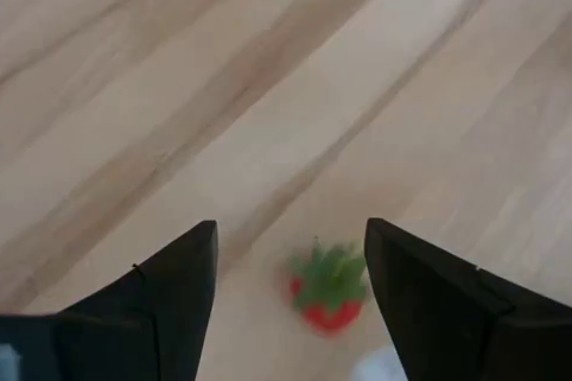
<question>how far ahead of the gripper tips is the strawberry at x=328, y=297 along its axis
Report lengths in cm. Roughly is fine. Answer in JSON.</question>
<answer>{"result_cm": 4}</answer>
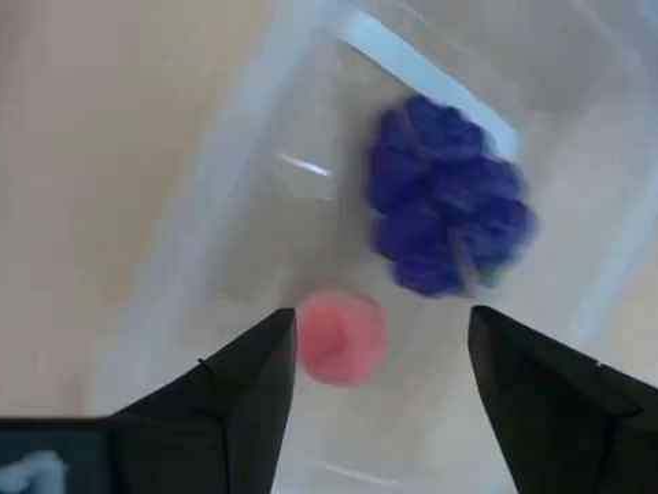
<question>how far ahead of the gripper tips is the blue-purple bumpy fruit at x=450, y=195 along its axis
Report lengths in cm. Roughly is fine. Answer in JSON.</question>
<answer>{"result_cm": 3}</answer>
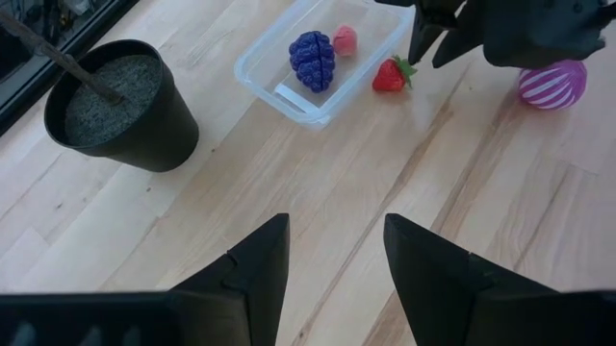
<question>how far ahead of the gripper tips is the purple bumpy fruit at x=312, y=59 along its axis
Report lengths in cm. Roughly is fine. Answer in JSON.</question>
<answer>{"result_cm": 24}</answer>
